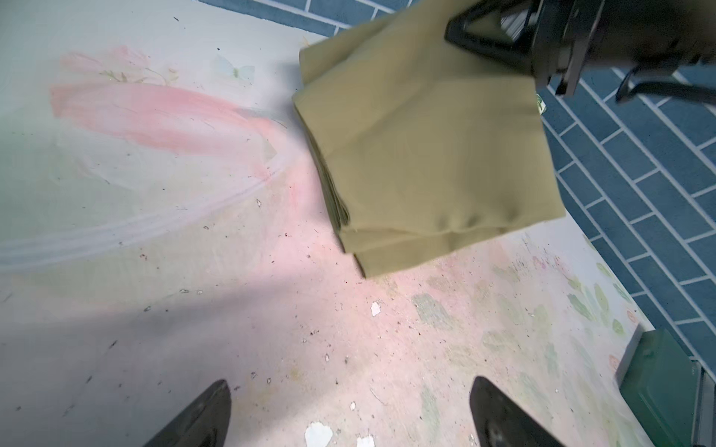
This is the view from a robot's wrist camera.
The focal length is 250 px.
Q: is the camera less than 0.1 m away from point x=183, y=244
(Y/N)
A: N.
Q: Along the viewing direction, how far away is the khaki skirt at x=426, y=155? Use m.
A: 0.214 m.
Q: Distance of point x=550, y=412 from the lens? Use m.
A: 0.258 m.
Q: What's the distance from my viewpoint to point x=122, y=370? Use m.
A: 0.137 m.
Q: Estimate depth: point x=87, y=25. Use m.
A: 0.219 m.
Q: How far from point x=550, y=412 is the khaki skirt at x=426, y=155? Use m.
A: 0.278 m.
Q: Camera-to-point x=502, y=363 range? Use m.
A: 0.258 m.
